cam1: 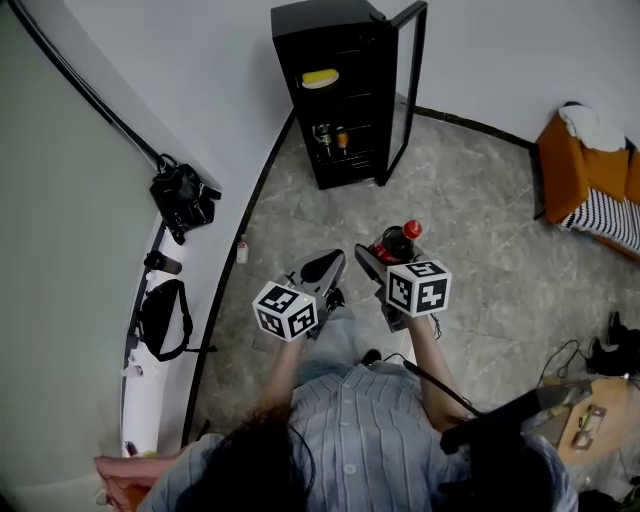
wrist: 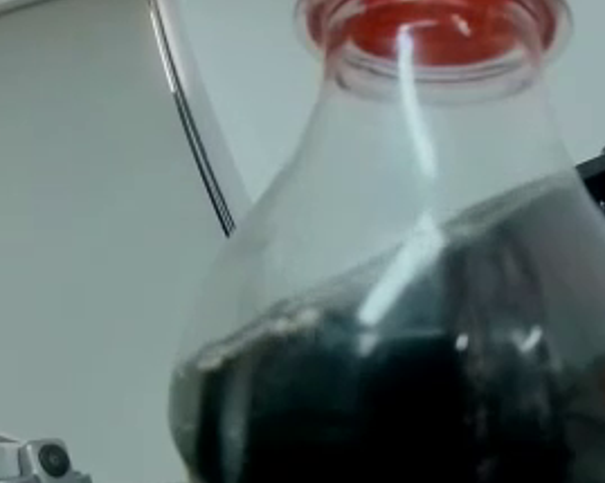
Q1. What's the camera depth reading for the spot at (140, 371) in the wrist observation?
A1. Around 95.1 cm.

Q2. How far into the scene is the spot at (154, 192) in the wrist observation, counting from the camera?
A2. Around 115.3 cm.

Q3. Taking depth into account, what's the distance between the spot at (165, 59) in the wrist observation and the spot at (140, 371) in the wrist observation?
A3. Around 110.3 cm.

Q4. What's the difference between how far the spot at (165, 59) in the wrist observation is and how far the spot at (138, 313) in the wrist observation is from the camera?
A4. Around 32.2 cm.

